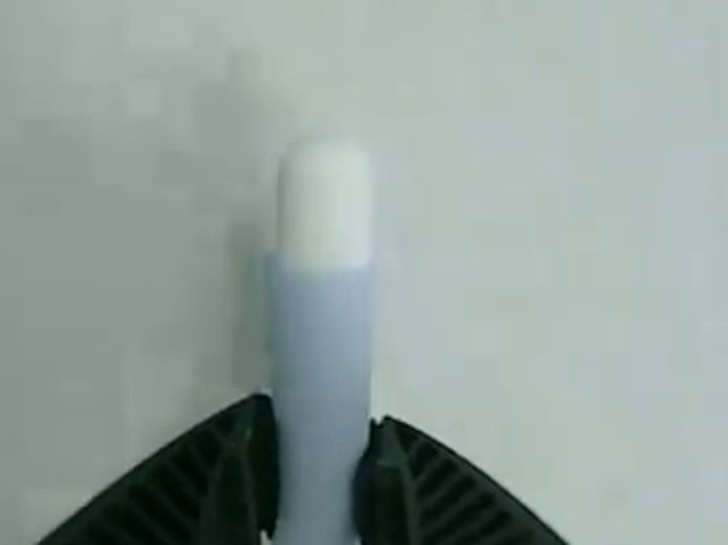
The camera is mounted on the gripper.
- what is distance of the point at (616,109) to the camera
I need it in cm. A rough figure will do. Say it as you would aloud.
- Fourteen centimetres
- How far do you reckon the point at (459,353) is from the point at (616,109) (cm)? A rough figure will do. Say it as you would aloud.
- Four centimetres
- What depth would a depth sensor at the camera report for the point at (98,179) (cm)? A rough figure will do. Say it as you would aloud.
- Fifteen centimetres
